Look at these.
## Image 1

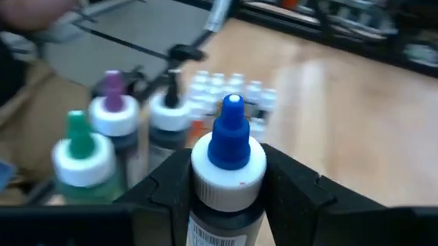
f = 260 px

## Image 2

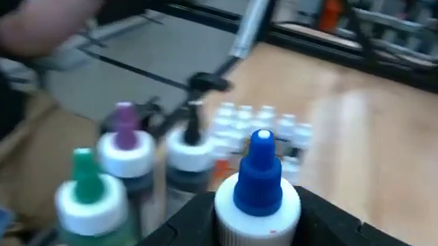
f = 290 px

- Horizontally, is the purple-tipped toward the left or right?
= left
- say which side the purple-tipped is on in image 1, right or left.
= left
